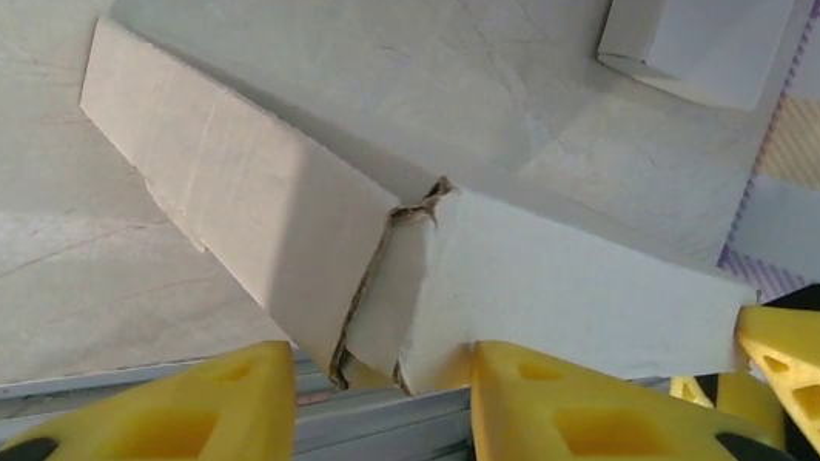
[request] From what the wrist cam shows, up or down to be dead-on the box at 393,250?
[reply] up
